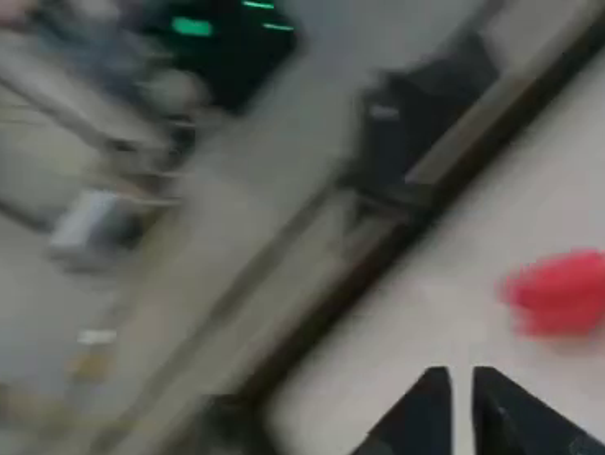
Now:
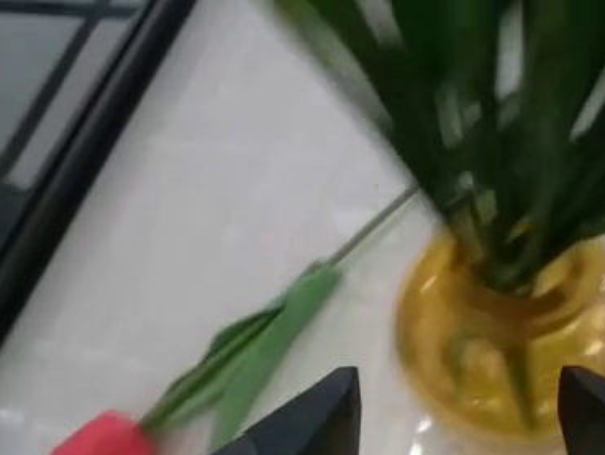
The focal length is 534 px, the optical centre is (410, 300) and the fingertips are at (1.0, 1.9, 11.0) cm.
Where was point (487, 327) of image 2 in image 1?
out of view
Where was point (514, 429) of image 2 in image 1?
out of view
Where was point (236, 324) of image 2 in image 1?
out of view
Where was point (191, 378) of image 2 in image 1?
out of view
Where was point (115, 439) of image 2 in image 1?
[589, 279]
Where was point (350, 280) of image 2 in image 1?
out of view
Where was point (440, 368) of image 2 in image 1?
out of view
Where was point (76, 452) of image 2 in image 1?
[548, 278]
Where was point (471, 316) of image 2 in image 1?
out of view
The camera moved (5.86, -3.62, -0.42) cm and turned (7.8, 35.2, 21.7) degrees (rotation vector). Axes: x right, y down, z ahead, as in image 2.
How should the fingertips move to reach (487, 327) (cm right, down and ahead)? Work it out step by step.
In image 1: out of view, so can't triangulate
Depth: about 11.7 cm
Right of the camera = (x - centre x) * depth / focal length = (487 - 410) * 11.7 / 534 = 1.7 cm
Down from the camera = (y - centre y) * depth / focal length = (327 - 300) * 11.7 / 534 = 0.6 cm
Offset = (right, down, depth) - fingertips = (1.7, 0.6, 11.7) - (1.0, 1.9, 11.0) = (0.7, -1.3, 0.7) cm
Between the fingers? maybe
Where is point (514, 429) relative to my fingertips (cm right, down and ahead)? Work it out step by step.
In image 1: out of view, so can't triangulate
Depth: about 12.8 cm
Right of the camera = (x - centre x) * depth / focal length = (514 - 410) * 12.8 / 534 = 2.5 cm
Down from the camera = (y - centre y) * depth / focal length = (429 - 300) * 12.8 / 534 = 3.1 cm
Offset = (right, down, depth) - fingertips = (2.5, 3.1, 12.8) - (1.0, 1.9, 11.0) = (1.5, 1.2, 1.8) cm
Between the fingers? maybe
